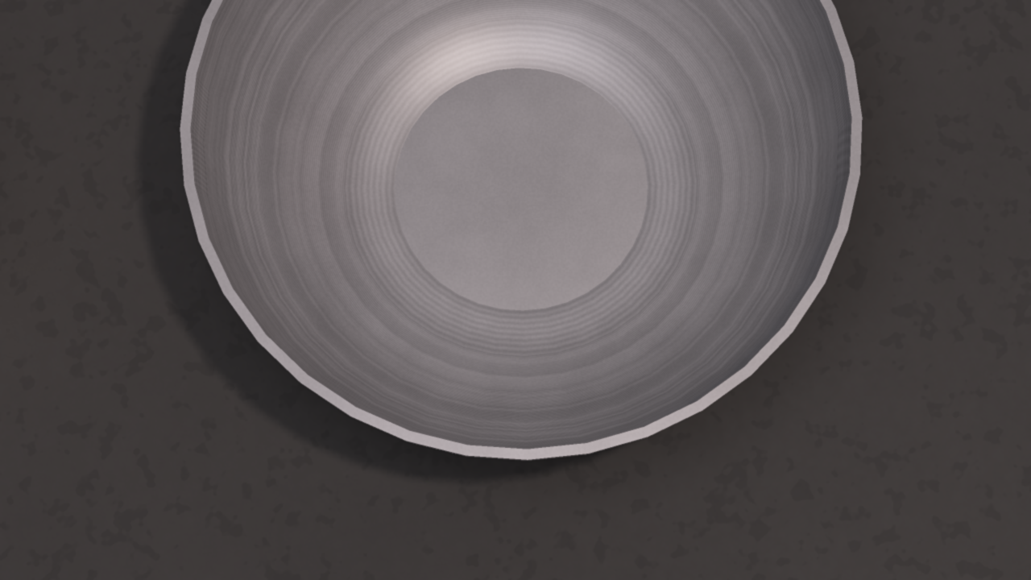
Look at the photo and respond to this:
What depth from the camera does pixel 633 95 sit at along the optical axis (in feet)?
2.471

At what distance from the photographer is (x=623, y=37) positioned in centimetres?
75.4

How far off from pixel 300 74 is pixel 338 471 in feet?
0.406

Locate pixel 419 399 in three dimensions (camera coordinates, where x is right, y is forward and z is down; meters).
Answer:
(-0.029, 0.706, 0.033)

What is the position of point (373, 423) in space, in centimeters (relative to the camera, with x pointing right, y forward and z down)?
(-4.0, 66.3, 3.7)

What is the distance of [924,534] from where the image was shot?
72.4cm

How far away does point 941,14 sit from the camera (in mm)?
766

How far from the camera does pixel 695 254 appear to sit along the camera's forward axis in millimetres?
735

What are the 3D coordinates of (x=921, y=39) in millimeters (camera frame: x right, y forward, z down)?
(131, 763, -81)

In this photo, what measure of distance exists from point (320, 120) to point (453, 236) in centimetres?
5.5

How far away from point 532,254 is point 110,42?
0.154m

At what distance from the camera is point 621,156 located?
0.750m

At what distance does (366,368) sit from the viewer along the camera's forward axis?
70.9cm

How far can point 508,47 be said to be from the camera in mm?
757

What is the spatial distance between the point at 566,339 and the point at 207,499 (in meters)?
0.121

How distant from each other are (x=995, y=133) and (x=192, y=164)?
10.15 inches

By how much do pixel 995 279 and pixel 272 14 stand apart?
0.241 metres

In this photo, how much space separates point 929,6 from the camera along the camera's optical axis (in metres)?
0.766
